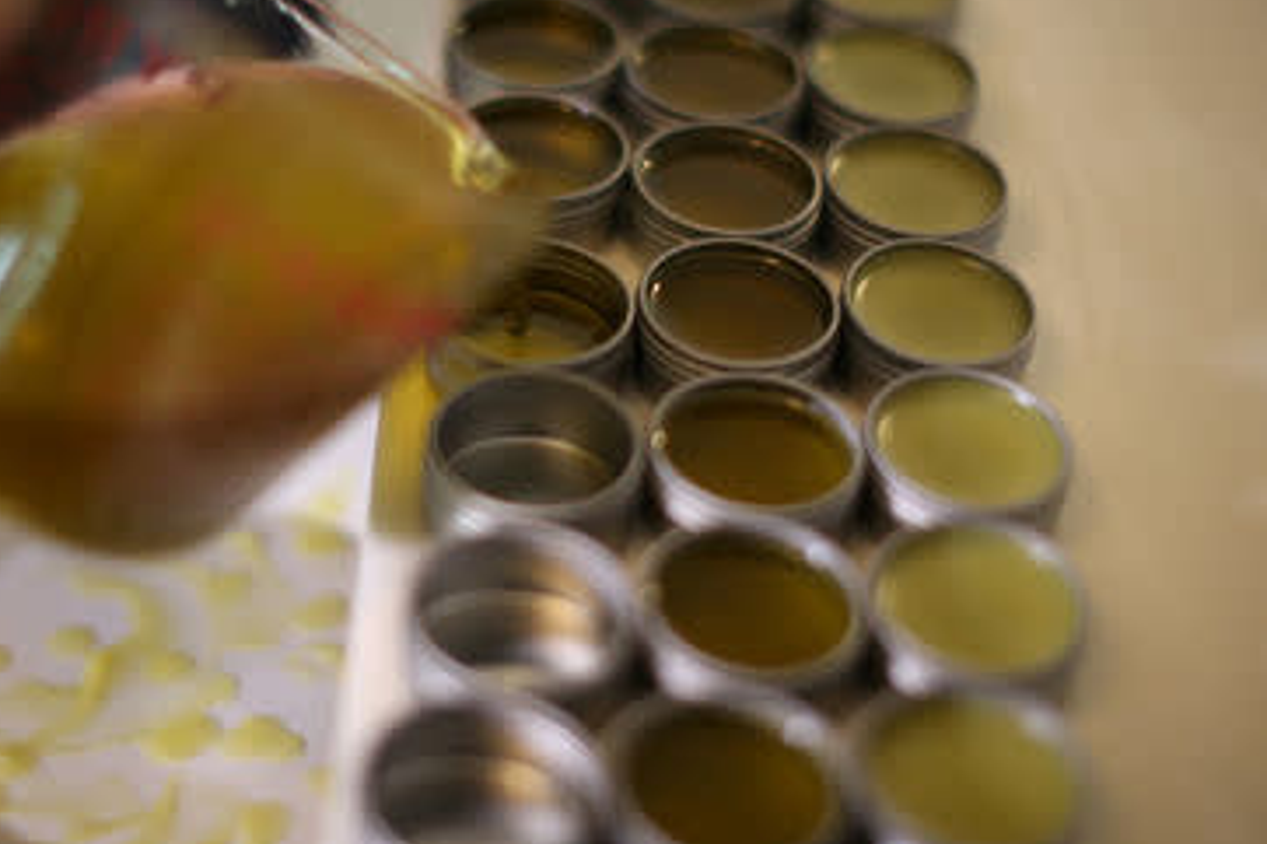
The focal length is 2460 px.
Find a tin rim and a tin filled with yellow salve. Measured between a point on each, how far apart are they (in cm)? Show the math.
Tin rim: at (911, 831), depth ≈ 49.3 cm
Tin filled with yellow salve: at (722, 187), depth ≈ 67.5 cm
Offset in the image plane ≈ 14.5 cm
Depth offset = 67.5 - 49.3 = 18.2 cm
Distance = sqrt(offset in the image plane^2 + depth offset^2) = sqrt(14.5^2 + 18.2^2) = 23.3 cm
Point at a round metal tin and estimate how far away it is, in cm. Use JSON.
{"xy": [964, 786], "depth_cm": 51.4}
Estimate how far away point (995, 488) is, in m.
0.588
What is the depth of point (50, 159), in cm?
54.2
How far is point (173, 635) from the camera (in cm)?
70.2
